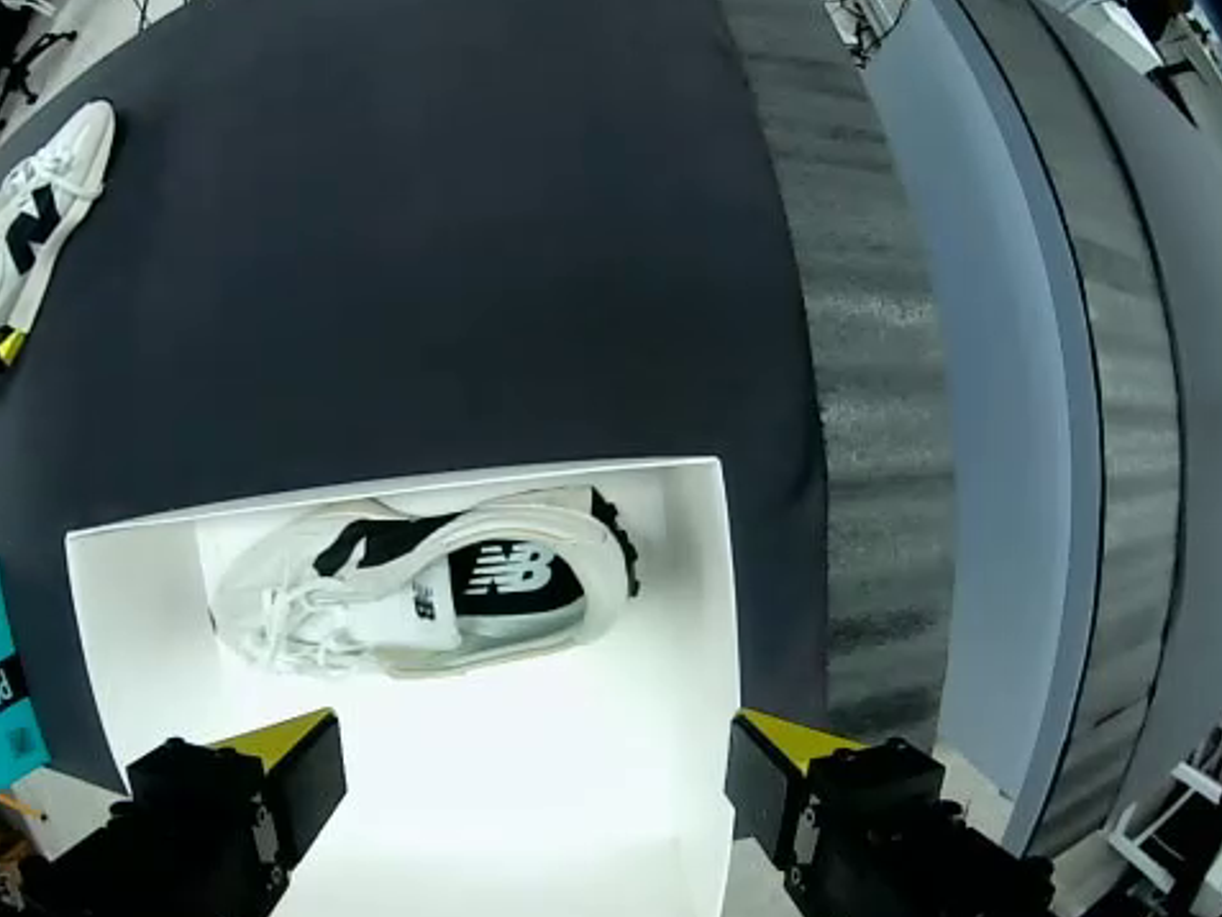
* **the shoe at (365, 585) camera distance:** 29.1 centimeters
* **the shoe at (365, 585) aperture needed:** 8.8 centimeters
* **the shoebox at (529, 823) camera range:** 37.9 centimeters
